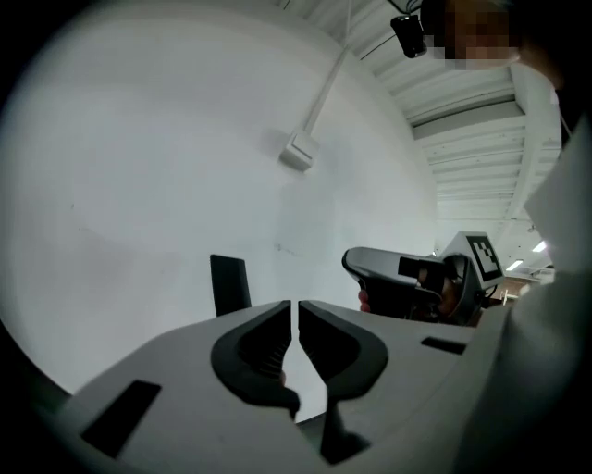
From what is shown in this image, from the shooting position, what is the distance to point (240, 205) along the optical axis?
0.32m

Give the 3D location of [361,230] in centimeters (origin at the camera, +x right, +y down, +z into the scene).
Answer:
(25.9, -2.3, 52.9)

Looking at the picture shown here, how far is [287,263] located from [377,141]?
777 mm

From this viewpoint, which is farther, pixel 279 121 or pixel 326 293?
pixel 326 293

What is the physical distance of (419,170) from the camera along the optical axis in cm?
100.4

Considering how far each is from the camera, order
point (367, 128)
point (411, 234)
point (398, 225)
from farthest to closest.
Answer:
point (411, 234), point (398, 225), point (367, 128)

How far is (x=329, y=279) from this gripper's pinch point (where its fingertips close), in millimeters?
374

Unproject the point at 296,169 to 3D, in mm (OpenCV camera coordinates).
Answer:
(0, -191, 382)

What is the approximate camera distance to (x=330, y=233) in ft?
1.48

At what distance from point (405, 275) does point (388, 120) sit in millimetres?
1153

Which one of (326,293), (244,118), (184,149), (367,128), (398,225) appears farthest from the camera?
(398,225)

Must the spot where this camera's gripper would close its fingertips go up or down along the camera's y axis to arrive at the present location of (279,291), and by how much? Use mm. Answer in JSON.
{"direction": "down", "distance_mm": 100}

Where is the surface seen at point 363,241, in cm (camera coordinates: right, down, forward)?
(27.1, 2.2, 53.6)

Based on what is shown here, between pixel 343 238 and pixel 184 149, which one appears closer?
pixel 184 149

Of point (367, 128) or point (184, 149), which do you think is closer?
point (184, 149)

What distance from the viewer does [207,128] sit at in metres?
0.26

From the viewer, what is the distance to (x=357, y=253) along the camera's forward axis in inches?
5.99

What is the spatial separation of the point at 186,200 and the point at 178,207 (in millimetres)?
23

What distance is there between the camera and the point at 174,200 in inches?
9.63

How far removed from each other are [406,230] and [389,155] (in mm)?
491

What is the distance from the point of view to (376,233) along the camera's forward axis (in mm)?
585

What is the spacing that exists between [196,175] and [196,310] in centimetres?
31.7

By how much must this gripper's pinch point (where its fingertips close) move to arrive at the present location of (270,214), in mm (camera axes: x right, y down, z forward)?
(-74, -109, 243)

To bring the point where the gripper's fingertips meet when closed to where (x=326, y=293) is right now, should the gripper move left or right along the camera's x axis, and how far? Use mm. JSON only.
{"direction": "right", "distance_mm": 97}

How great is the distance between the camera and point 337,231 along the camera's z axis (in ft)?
1.52

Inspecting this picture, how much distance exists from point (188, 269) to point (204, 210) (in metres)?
0.14

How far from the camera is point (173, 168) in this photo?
0.775 ft
